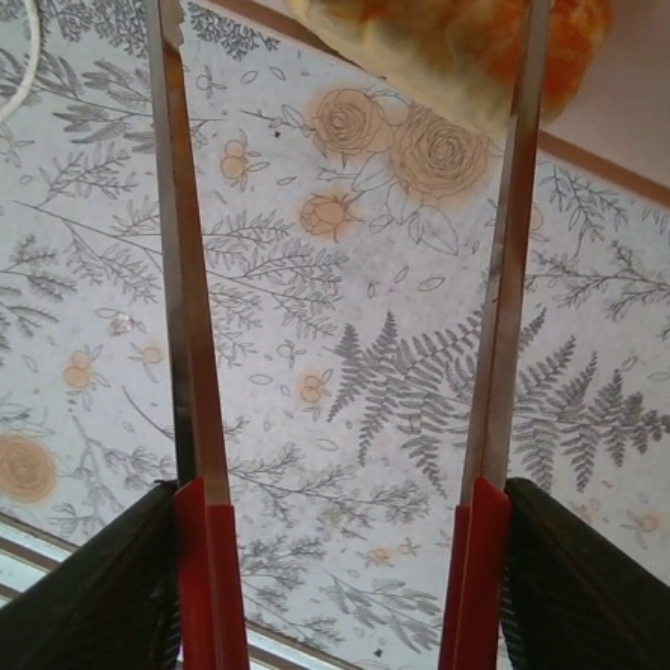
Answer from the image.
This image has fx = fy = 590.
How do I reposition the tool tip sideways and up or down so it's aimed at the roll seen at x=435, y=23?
30 mm to the right and 70 mm up

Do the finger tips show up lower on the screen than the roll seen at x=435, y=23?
Yes

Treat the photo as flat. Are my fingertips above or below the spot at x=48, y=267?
Below

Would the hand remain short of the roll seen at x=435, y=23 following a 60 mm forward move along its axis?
Yes

